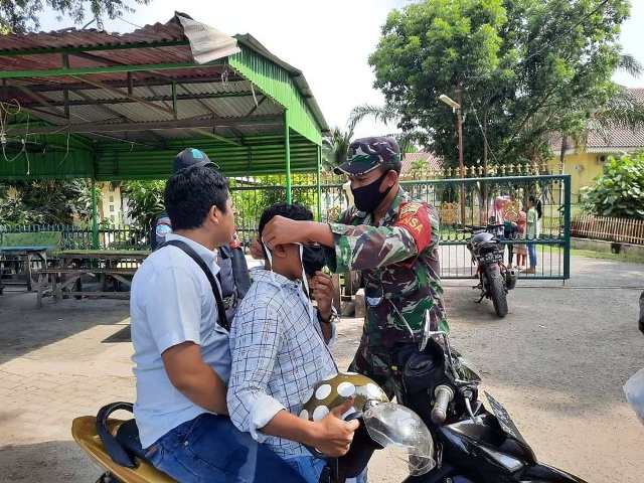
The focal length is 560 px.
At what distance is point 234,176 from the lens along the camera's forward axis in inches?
401

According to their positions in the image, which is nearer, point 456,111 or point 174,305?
point 174,305

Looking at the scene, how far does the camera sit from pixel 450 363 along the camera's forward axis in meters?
2.02

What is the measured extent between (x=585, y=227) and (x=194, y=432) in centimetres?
1726

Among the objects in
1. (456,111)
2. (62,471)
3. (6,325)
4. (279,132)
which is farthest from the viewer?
(456,111)

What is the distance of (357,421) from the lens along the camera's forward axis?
54.3 inches

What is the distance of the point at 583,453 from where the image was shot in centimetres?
339

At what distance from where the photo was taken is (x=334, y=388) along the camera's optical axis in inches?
57.5

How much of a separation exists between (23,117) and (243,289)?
606cm

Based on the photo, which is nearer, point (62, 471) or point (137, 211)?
point (62, 471)

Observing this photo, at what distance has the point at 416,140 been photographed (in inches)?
942

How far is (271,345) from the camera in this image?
1.43m

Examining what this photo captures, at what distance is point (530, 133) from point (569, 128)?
57.3 inches

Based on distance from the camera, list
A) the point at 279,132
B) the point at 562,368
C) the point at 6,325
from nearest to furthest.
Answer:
the point at 562,368 < the point at 6,325 < the point at 279,132

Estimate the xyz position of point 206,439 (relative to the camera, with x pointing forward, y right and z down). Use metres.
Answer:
(1.55, -0.32, 0.54)

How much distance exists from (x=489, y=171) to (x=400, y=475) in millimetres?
8578

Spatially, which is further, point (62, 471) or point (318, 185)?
point (318, 185)

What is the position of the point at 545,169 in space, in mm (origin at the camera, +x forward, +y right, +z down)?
(10352, 4109, -1320)

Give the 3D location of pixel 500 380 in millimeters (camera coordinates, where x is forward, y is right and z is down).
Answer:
(4719, 1494, 1166)

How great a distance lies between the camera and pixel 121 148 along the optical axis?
10.4 m

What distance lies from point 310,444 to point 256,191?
34.1 ft

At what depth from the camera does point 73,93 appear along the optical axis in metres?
7.51

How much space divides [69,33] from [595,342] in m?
5.66
